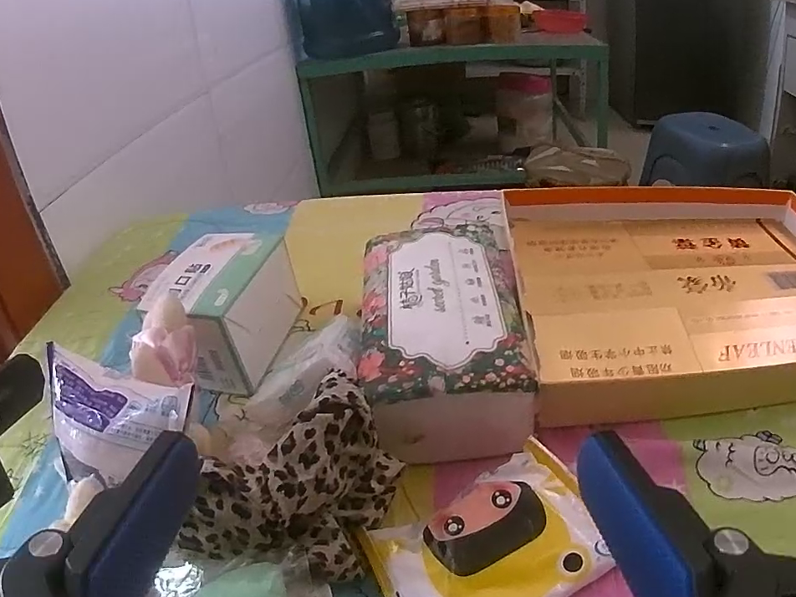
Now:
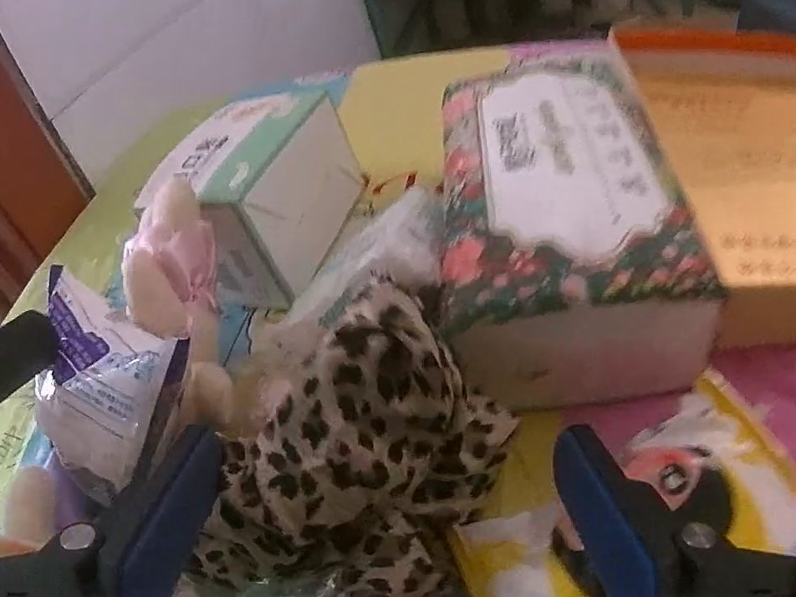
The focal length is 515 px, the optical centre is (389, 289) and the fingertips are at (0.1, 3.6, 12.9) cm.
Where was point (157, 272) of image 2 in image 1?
[156, 361]
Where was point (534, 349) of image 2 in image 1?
[413, 421]
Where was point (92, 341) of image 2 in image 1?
[110, 396]
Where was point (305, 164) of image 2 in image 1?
[265, 292]
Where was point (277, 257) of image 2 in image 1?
[243, 357]
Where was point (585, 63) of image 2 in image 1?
[470, 227]
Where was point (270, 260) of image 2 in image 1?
[239, 359]
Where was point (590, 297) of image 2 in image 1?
[446, 389]
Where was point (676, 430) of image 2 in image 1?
[505, 472]
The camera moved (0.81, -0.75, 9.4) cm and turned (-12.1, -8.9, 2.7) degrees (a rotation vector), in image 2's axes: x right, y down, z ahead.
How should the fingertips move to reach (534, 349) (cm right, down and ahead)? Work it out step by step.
In image 1: (413, 421)
Lens distortion: small
Corrected for the turn = (413, 421) rotated by (12.1, 8.9, -2.7) degrees = (496, 308)
Shift in y = 308 - 349 = -41 px
Pixels from centre = 308 - 289 = 19 px
Depth = (focal length × move down - pixels from centre × move ahead) / shift = (515 × (-0.75) - 19 × 9.4) / (-41) = (-386.25 - 178.6) / (-41) = -564.85 / (-41) = 13.8 cm
Right of the camera = (x - centre x) × depth / focal length = (534 - 389) × 13.8 / 515 = 3.9 cm
Down from the camera = (y - centre y) × depth / focal length = (349 - 289) × 13.8 / 515 = 1.6 cm
From the fingertips = (right, down, depth) - fingertips = (3.9, 1.6, 13.8) - (0.1, 3.6, 12.9) = (3.8, -2.0, 0.9) cm
Would the fingertips close on that exact spot? maybe
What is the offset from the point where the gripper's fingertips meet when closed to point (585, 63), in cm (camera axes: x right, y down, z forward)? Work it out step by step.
In image 1: (470, 227)
Lens distortion: too large to triangulate
Estimated depth ≈ 21.4 cm
Right of the camera ≈ 9.3 cm
Down from the camera ≈ -10.7 cm
From the fingertips = (right, down, depth) - fingertips = (9.3, -10.7, 21.4) - (0.1, 3.6, 12.9) = (9.2, -14.3, 8.5) cm
Would the fingertips close on that exact spot? no
